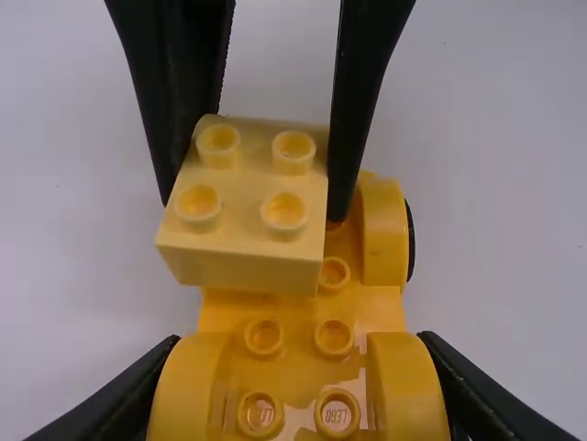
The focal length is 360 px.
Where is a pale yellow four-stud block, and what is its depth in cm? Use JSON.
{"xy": [251, 197], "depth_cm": 7.5}
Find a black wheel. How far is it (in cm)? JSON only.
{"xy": [411, 241], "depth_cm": 9.6}
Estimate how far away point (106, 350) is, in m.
0.106
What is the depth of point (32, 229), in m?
0.133
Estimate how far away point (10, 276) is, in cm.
12.1
